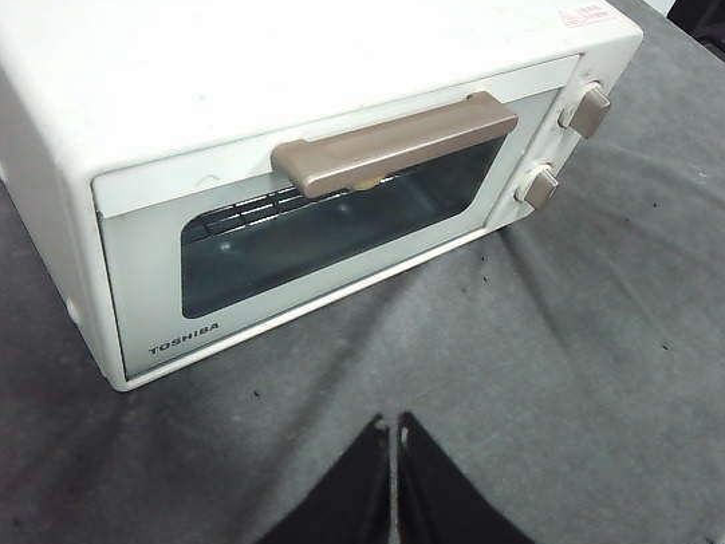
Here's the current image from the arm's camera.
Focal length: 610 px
Operator: What lateral offset separates the handle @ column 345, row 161 from the gripper's fingertips?
Options: left 2 centimetres | right 2 centimetres
Robot: left 2 centimetres
Operator: After going 7.8 centimetres forward, am I still short of the handle?
Options: No | Yes
Robot: Yes
Operator: The handle - up or down from the gripper's centerline in the wrist image?
Options: down | up
Robot: up
